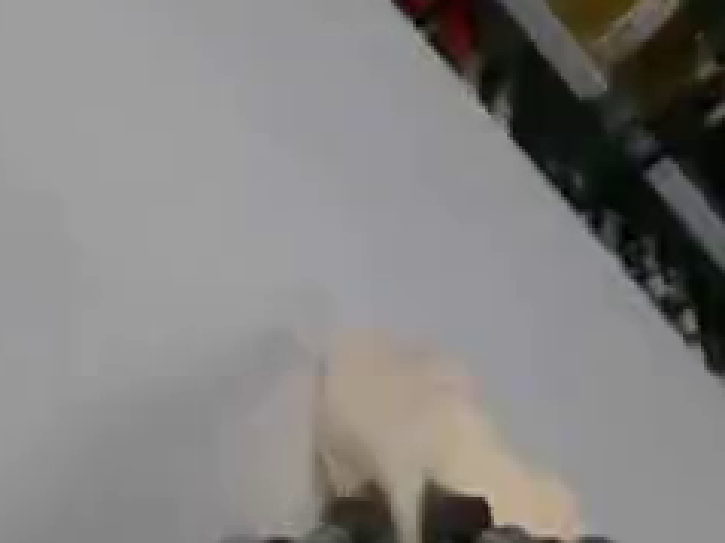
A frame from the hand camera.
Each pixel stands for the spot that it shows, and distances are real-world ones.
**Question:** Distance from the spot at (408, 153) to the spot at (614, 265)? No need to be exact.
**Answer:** 8 inches

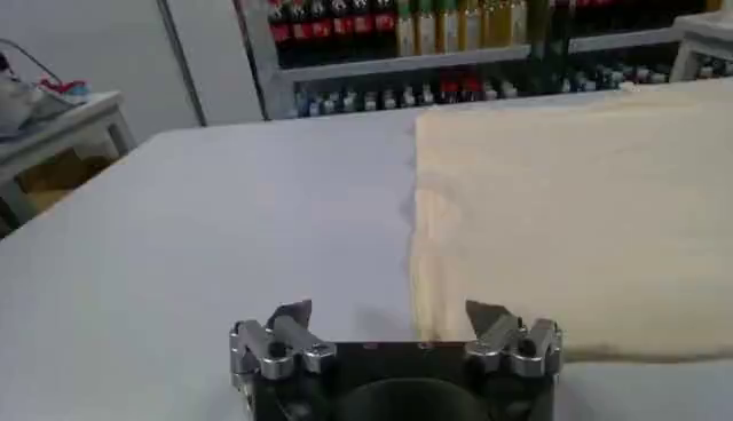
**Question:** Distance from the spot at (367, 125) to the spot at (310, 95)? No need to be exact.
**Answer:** 43 inches

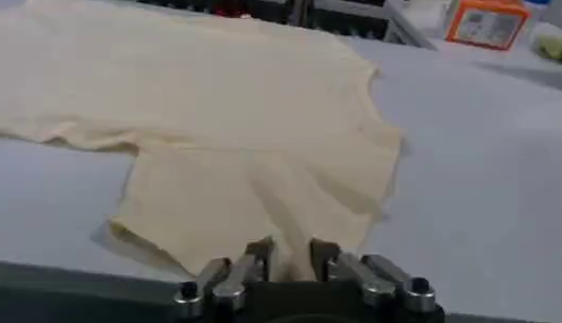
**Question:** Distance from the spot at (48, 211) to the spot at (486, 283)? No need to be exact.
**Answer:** 11 inches

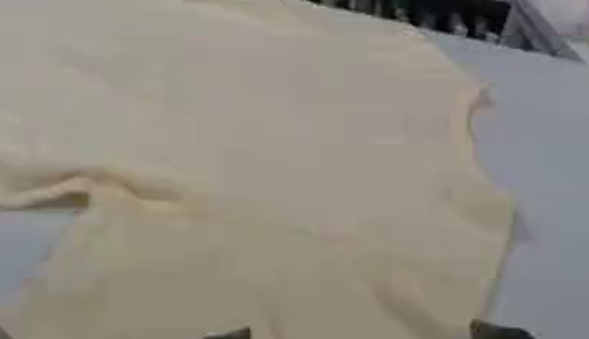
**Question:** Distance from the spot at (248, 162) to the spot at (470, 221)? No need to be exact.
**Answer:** 6 inches

